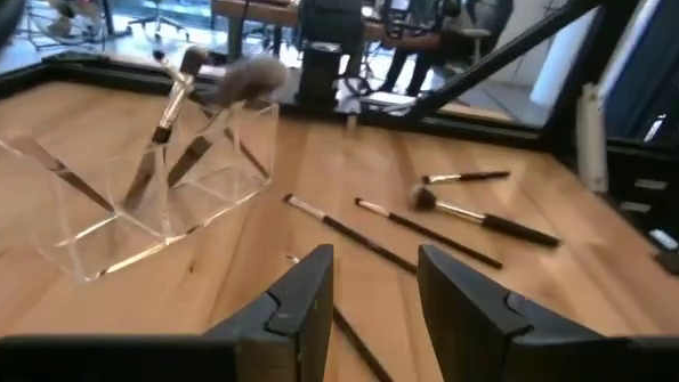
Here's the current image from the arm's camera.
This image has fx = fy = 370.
So how far is the thin dark brush seen at column 349, row 233 from the spot at column 48, row 330?
Measured point to point, the thin dark brush seen at column 349, row 233 and the spot at column 48, row 330 are 20.3 cm apart.

So how far is the spot at column 409, row 338 from the spot at column 581, row 75?
Measured point to point, the spot at column 409, row 338 and the spot at column 581, row 75 are 46.8 cm apart.

So how far is the spot at column 465, row 357 from the spot at column 267, row 130?
Measured point to point, the spot at column 465, row 357 and the spot at column 267, row 130 are 42.7 cm apart.

So how far is the spot at column 163, row 313 from the spot at column 95, row 164?
Measured point to point, the spot at column 163, row 313 and the spot at column 95, row 164 are 20.2 cm apart.

Which one is closer to the lens, the spot at column 465, row 357 or the spot at column 95, row 164, in this image?
Of the spot at column 465, row 357 and the spot at column 95, row 164, the lower depth value goes to the spot at column 465, row 357.

Compute the depth of the thin dark brush seen at column 349, row 233 in camera coordinates.
In camera coordinates, the thin dark brush seen at column 349, row 233 has a depth of 30.9 cm.

What's the distance from my viewpoint to the spot at column 581, row 75?
The distance between the lens and the spot at column 581, row 75 is 50.0 cm.

